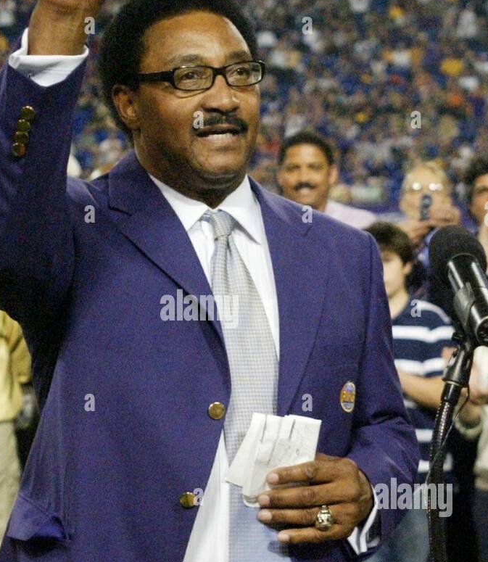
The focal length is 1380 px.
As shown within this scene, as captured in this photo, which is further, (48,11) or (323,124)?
(323,124)

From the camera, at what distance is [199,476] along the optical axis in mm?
2017

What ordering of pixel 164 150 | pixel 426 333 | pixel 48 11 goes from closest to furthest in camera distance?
pixel 48 11
pixel 164 150
pixel 426 333

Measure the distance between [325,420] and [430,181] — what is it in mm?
3766

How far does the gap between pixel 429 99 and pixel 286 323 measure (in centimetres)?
1374

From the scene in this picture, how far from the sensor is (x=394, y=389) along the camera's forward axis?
2306 millimetres

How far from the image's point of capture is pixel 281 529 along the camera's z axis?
2.02 metres

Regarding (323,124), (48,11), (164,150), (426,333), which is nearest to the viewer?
(48,11)

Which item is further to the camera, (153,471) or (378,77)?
(378,77)

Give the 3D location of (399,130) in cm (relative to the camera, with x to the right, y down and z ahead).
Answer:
(166, -161, 1487)

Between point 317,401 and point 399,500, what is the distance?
237 millimetres

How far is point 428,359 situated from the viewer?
5.05 m

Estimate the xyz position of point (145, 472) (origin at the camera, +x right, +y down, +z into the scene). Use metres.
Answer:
(-0.15, 0.28, 2.03)

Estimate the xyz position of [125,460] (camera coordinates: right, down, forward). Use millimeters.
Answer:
(-177, 267, 2044)

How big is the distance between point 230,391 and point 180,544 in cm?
24

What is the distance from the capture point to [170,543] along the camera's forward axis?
6.56 feet

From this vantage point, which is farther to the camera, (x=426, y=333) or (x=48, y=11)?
(x=426, y=333)

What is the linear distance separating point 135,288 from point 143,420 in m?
0.21

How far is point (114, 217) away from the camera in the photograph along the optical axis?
218cm

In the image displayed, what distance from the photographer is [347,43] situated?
53.0 feet

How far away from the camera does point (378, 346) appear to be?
2.31 metres

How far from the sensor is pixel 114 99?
7.74 ft

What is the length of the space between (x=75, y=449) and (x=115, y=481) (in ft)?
0.26
